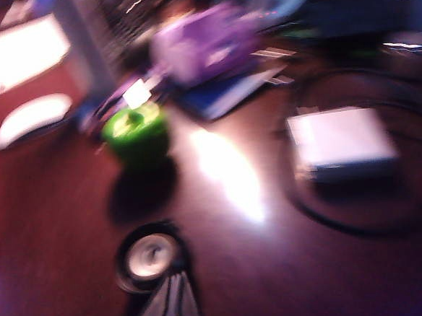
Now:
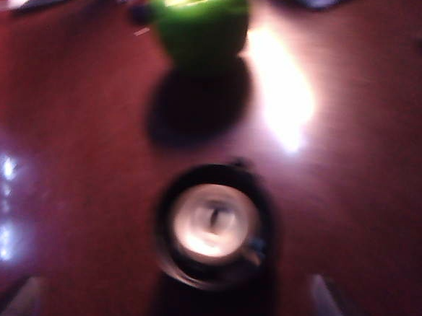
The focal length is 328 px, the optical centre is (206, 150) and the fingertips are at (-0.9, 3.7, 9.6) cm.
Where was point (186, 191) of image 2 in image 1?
[134, 243]
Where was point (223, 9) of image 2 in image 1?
[149, 133]
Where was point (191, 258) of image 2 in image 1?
[141, 280]
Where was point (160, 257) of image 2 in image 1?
[122, 284]
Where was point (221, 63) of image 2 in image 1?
[156, 161]
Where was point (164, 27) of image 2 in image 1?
[115, 146]
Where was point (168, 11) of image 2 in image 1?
[115, 138]
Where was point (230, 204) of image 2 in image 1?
[161, 244]
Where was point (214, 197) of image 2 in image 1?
[151, 242]
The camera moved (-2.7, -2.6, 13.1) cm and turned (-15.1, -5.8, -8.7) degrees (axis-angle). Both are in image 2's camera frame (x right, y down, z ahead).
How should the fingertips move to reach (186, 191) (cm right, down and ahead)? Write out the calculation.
Same point in image 1: (134, 243)
Lens distortion: small
Without the rotation = (134, 243) rotated by (15.1, 5.8, 8.7) degrees = (164, 145)
Disparity in y = 145 - 191 = -46 px
Pixels from centre = 145 - 150 = -5 px
Depth = (focal length * move down - pixels from centre * move ahead) / disparity = (328 * (-2.6) - (-5) * 13.1) / (-46) = (-852.8 - (-65.5)) / (-46) = -787.3 / (-46) = 17.1 cm
Right of the camera = (x - centre x) * depth / focal length = (186 - 206) * 17.1 / 328 = -1.0 cm
Down from the camera = (y - centre y) * depth / focal length = (191 - 150) * 17.1 / 328 = 2.1 cm
From the fingertips = (right, down, depth) - fingertips = (-1.0, 2.1, 17.1) - (-0.9, 3.7, 9.6) = (-0.1, -1.6, 7.5) cm
Is that point where the fingertips would close? no
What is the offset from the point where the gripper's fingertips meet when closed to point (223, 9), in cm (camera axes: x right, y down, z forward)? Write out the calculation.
Same point in image 1: (149, 133)
Lens distortion: small
Without the rotation = (149, 133) rotated by (15.1, 5.8, 8.7) degrees = (191, 38)
Disparity in x = 191 - 223 = -32 px
Pixels from centre = 191 - 206 = -15 px
Depth = (focal length * move right - pixels from centre * move ahead) / disparity = (328 * (-2.7) - (-15) * 13.1) / (-32) = (-885.6 - (-196.5)) / (-32) = -689.1 / (-32) = 21.5 cm
Right of the camera = (x - centre x) * depth / focal length = (223 - 206) * 21.5 / 328 = 1.1 cm
Down from the camera = (y - centre y) * depth / focal length = (9 - 150) * 21.5 / 328 = -9.2 cm
From the fingertips = (right, down, depth) - fingertips = (1.1, -9.2, 21.5) - (-0.9, 3.7, 9.6) = (2.0, -12.9, 11.9) cm
Is that point where the fingertips would close? no
